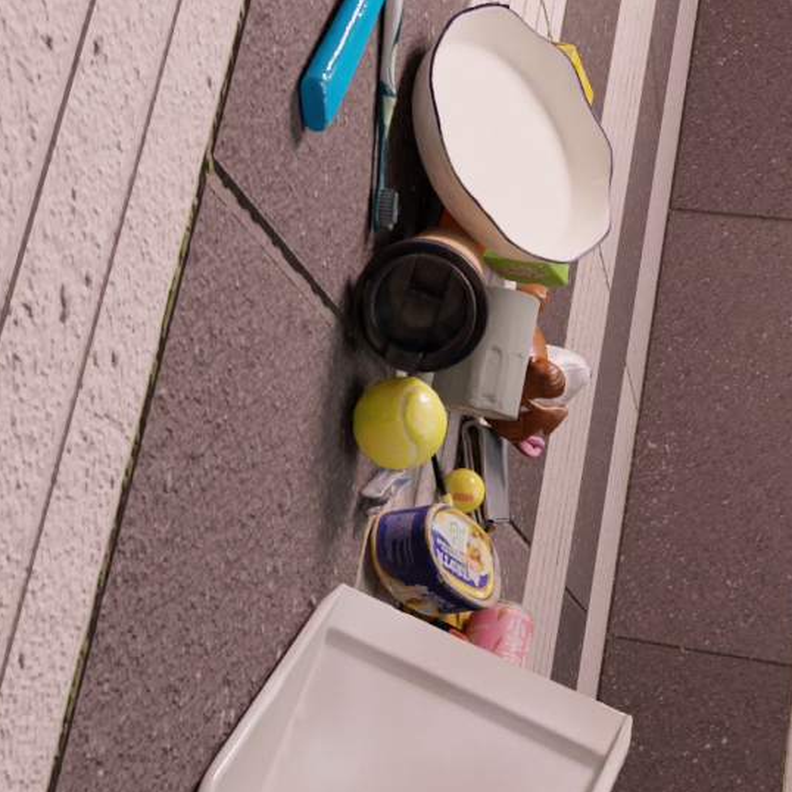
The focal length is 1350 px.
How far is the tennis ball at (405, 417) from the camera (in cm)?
93.7
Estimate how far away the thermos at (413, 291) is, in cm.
94.9
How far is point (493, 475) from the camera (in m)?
1.31
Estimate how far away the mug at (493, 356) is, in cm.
111.8
